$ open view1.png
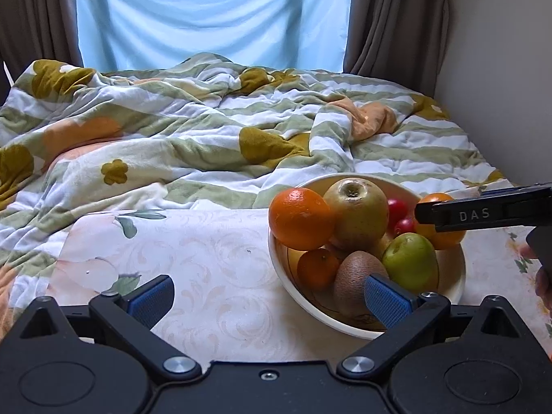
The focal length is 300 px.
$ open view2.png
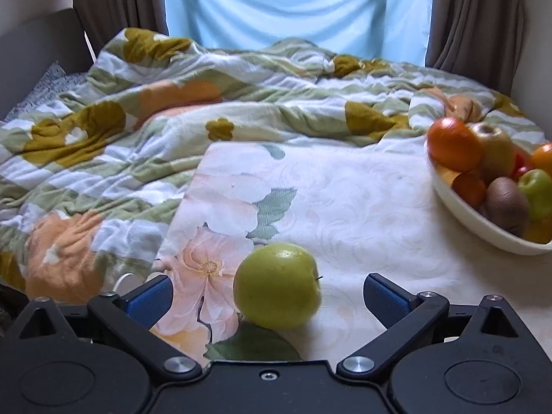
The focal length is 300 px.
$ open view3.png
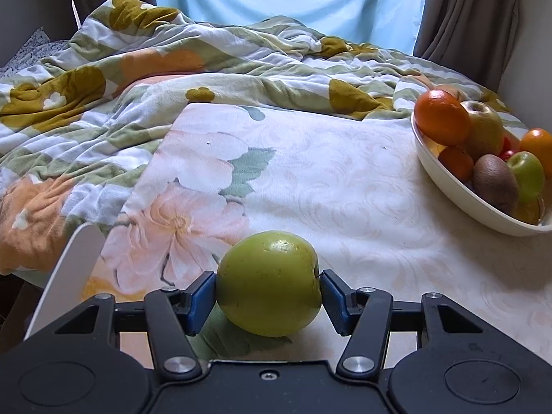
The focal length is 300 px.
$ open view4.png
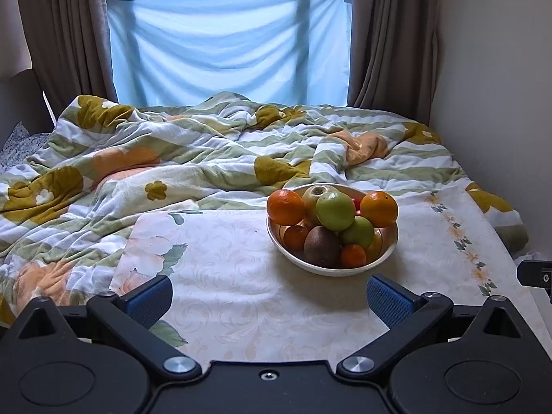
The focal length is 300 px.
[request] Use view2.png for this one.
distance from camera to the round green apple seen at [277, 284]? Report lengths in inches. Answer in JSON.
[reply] {"result_in": 6.4}
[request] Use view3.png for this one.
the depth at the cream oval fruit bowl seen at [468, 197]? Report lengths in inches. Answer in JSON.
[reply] {"result_in": 7.8}
